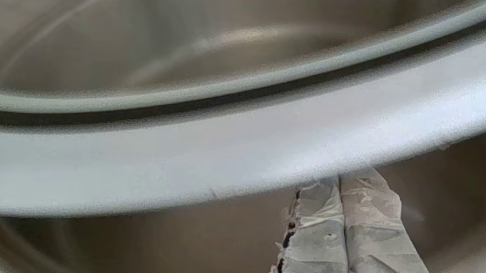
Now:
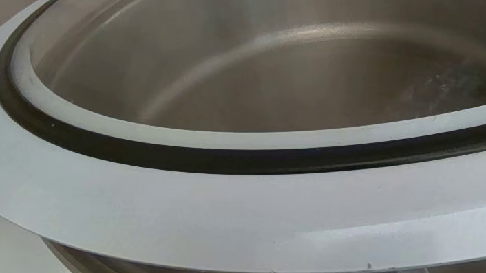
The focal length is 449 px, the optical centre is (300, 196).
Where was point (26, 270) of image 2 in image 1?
out of view
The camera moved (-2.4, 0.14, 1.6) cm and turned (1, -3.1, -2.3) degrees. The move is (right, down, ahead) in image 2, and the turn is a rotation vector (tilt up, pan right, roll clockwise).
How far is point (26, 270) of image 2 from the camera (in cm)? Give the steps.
Same point in image 1: out of view, so can't triangulate
Depth by eye ≈ 17.2 cm
